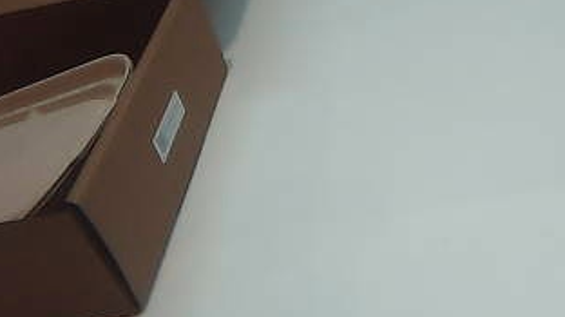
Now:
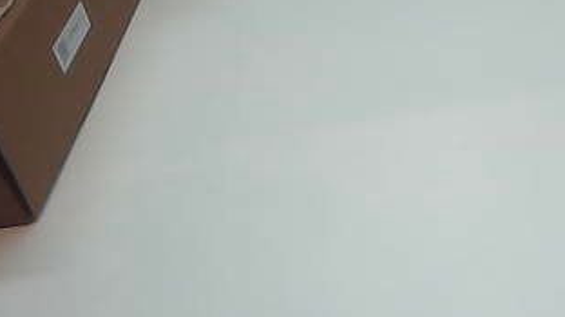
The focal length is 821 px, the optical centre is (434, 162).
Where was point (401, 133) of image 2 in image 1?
[486, 218]
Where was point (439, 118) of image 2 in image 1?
[522, 202]
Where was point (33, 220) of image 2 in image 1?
[141, 310]
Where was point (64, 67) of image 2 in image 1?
[163, 157]
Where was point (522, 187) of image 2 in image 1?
out of view
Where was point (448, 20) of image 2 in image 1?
[526, 93]
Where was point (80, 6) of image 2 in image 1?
[175, 95]
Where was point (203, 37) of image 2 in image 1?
[289, 113]
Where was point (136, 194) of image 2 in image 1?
[235, 284]
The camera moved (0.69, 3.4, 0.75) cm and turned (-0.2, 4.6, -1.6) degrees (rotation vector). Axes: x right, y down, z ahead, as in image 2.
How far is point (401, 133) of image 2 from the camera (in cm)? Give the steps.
In image 1: (486, 218)
Lens distortion: small
With the camera's turn undone = (486, 218) rotated by (0.2, -4.6, 1.6) degrees = (418, 216)
Parallax in y = 216 − 133 = 83 px
Pixels from centre = 216 − 162 = 54 px
Depth = (focal length × move down − pixels from centre × move ahead) ÷ parallax = (821 × 3.4 − 54 × 0.75) ÷ 83 = (2791.4 − 40.5) ÷ 83 = 2750.9 ÷ 83 = 33.1 cm
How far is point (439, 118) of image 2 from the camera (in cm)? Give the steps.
In image 1: (522, 202)
Lens distortion: small
With the camera's turn undone = (522, 202) rotated by (0.2, -4.6, 1.6) degrees = (455, 200)
Parallax in y = 200 − 118 = 82 px
Pixels from centre = 200 − 162 = 38 px
Depth = (focal length × move down − pixels from centre × move ahead) ÷ parallax = (821 × 3.4 − 38 × 0.75) ÷ 82 = (2791.4 − 28.5) ÷ 82 = 2762.9 ÷ 82 = 33.7 cm
